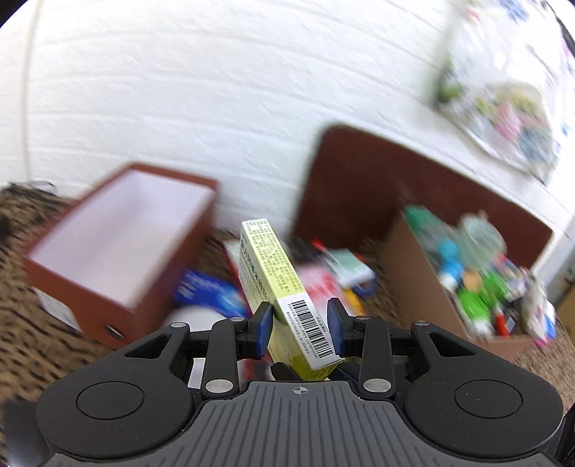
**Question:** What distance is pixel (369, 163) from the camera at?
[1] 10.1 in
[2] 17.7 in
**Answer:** 2

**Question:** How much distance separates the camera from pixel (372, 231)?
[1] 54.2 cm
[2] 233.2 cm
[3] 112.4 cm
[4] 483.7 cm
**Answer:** 1

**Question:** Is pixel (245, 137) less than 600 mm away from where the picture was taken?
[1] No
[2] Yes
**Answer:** 2

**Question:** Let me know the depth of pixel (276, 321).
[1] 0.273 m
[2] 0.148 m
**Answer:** 2

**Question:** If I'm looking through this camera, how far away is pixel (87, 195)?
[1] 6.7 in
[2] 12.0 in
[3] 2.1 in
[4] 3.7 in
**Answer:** 2

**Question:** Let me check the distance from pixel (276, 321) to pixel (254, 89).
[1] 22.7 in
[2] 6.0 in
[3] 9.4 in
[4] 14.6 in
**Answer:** 4

